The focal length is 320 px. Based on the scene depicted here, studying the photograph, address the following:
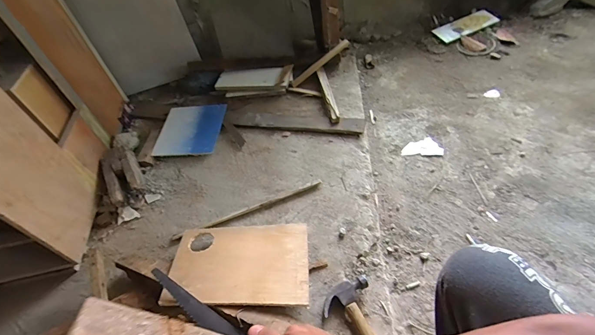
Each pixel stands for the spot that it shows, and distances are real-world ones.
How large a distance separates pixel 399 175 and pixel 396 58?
0.640 m

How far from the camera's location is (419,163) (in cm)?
101.1

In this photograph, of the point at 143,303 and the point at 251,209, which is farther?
the point at 251,209

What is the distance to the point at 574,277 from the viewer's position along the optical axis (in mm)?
744

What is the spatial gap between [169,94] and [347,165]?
83.5 centimetres

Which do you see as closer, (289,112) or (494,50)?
(289,112)

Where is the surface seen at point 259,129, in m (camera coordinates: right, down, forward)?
(-0.134, -0.135, 1.143)

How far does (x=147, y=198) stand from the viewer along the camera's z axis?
101.7cm

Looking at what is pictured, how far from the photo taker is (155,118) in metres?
1.269

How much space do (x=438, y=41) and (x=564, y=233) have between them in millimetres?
922

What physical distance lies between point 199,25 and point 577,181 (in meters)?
1.380

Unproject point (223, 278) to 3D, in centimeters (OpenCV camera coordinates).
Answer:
(-17.2, 25.7, 74.8)

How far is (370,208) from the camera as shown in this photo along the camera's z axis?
90.5cm

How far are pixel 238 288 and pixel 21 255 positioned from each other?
26.64 inches

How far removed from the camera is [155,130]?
1.202 metres

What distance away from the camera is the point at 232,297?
2.324ft

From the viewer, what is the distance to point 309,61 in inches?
50.22

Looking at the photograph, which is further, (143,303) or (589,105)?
(589,105)

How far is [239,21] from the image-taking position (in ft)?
4.306

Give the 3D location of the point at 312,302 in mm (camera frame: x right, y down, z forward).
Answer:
(35, 312, 745)

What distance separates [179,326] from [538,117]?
4.024 ft

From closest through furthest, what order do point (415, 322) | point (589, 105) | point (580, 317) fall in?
1. point (580, 317)
2. point (415, 322)
3. point (589, 105)

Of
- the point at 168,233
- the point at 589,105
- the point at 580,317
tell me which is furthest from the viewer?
the point at 589,105
